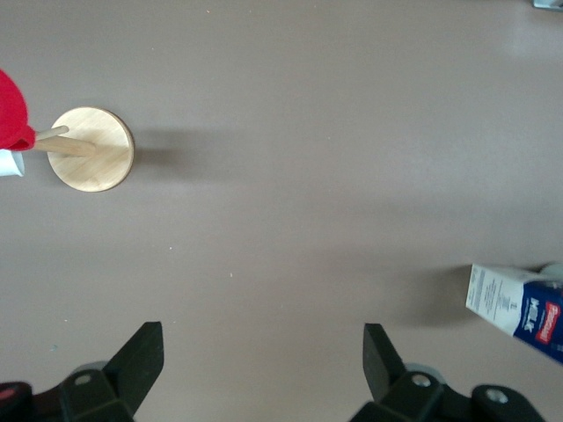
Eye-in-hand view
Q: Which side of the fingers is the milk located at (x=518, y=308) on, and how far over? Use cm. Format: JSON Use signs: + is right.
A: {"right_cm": 31}
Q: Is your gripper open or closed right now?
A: My gripper is open, with its two black fingers spread wide apart.
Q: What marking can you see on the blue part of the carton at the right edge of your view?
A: It has white lettering and a red label with white text on it.
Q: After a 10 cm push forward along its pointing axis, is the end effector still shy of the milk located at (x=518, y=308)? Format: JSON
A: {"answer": true}
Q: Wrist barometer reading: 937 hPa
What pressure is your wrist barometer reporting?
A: My wrist barometer is reporting 937 hPa.
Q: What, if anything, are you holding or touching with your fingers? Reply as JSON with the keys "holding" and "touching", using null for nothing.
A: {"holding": null, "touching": null}
